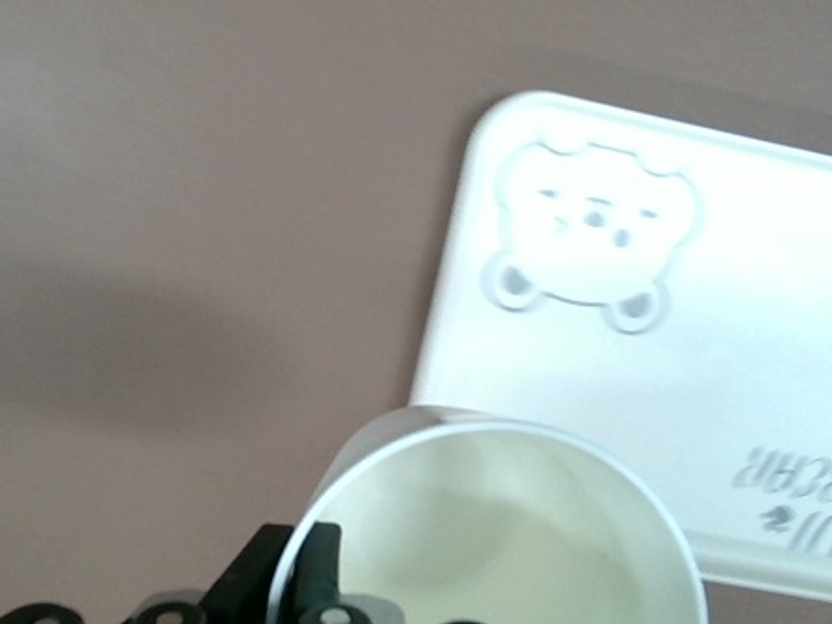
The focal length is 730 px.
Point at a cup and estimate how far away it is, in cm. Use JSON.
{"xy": [506, 523], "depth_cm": 19.7}
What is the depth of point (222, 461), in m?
0.368
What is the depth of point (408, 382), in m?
0.365
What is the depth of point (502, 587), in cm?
19.6
